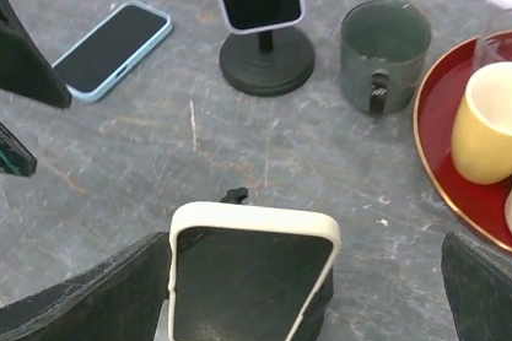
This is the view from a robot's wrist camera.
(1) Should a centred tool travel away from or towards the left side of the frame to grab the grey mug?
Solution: Away from.
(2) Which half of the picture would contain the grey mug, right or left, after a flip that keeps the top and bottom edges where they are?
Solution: Left.
